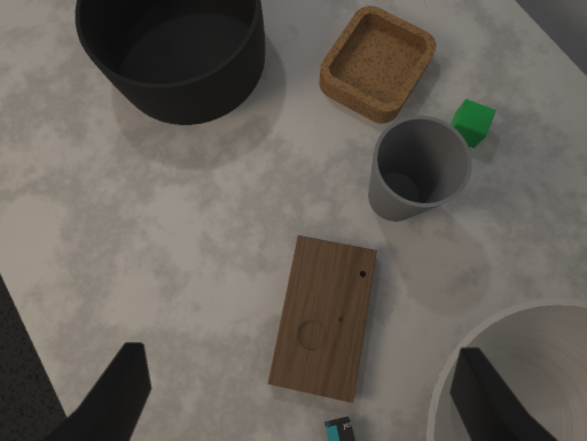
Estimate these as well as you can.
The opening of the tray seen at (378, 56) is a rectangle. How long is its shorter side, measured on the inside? 3 inches
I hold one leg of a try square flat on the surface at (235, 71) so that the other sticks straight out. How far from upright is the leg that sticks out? 89 deg
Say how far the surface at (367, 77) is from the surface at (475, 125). 5 inches
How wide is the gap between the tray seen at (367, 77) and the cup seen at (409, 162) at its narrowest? 2 inches
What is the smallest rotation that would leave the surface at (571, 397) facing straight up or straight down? 61 deg
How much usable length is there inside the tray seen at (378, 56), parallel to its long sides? 3 inches
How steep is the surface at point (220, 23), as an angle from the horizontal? 0 deg
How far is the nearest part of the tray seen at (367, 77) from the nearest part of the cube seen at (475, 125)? 2 inches
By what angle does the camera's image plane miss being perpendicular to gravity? 13 deg
